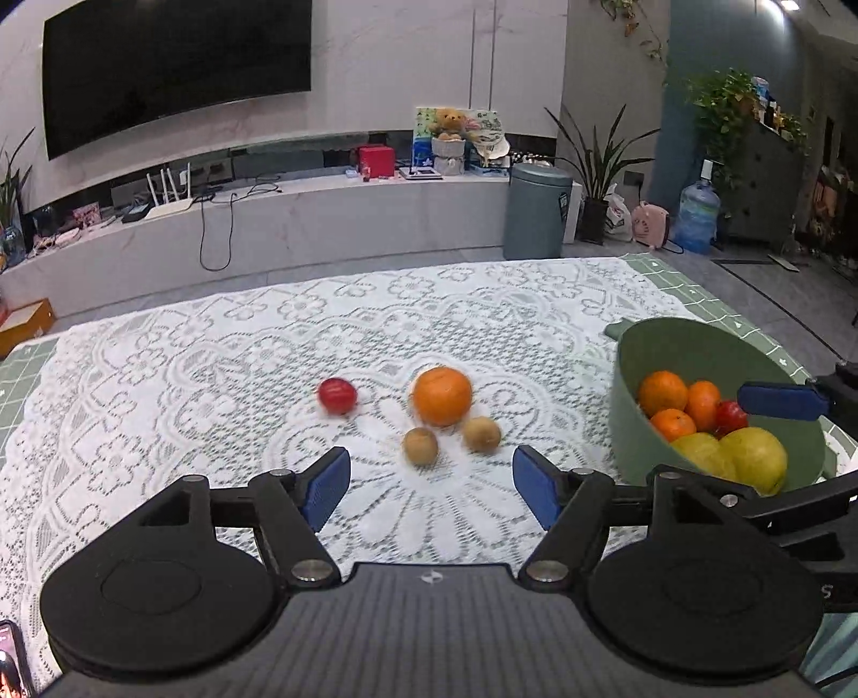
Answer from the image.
[request] Is the small red fruit @ 337,396 to the right of the green bowl @ 697,344 or to the left of it, in the image?
[reply] Left.
[request] Can you confirm whether the small red fruit @ 337,396 is narrower than 0.02 metres? Return a boolean.
[reply] False
[request] Which way, left or right, should the orange @ 443,396 be dragged across the image to reach the green bowl @ 697,344?
[reply] Right.
